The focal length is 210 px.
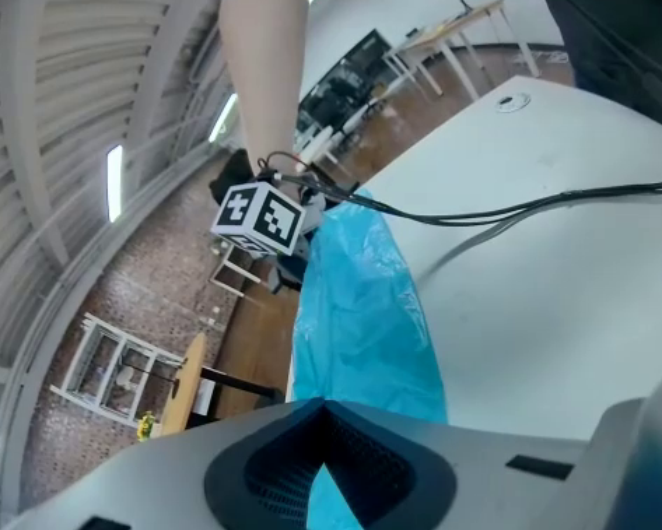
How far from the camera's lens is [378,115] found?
3.69 meters

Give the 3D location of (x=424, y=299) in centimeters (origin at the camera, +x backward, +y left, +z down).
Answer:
(-21.7, -10.2, 3.6)

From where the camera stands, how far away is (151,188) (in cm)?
310.2

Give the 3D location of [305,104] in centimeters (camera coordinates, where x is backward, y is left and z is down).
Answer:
(-431.9, 53.3, -374.5)

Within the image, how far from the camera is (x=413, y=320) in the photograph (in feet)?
0.70

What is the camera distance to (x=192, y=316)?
3053 millimetres

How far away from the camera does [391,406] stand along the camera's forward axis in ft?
0.57

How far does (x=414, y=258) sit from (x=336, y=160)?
4.14 metres

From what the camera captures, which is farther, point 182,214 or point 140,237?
point 182,214

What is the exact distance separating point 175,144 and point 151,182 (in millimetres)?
1103

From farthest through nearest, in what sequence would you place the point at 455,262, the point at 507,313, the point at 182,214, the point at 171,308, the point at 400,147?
the point at 182,214 > the point at 171,308 > the point at 400,147 > the point at 455,262 > the point at 507,313

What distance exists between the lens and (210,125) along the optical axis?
4.11m

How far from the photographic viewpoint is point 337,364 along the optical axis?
24.9cm

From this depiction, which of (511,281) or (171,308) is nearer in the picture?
(511,281)

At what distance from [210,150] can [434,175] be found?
21.211 feet

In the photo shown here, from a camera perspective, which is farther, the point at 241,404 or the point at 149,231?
the point at 149,231

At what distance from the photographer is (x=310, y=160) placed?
1577 mm

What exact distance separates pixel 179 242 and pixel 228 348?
2.23m

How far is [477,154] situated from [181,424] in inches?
54.12

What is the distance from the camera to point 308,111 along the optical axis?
4.35 metres

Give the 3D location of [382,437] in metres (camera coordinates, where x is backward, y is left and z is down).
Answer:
(-0.064, -0.021, 0.064)

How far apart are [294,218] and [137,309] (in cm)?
370.0

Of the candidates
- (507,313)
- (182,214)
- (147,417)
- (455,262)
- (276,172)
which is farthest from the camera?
(182,214)
